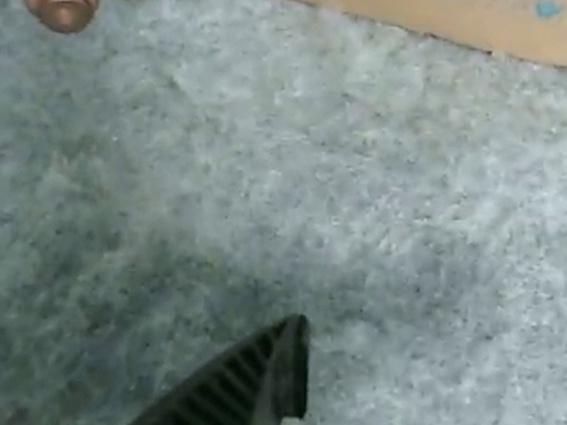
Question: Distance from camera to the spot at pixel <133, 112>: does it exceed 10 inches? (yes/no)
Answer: no

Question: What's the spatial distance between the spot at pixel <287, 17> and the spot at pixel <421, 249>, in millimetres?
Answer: 89 millimetres

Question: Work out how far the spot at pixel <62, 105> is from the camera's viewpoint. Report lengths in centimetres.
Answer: 19.7 centimetres

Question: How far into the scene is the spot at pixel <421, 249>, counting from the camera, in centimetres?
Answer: 18.3 centimetres

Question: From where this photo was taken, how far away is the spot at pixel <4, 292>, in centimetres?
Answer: 17.5 centimetres

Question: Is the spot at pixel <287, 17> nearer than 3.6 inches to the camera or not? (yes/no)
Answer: no

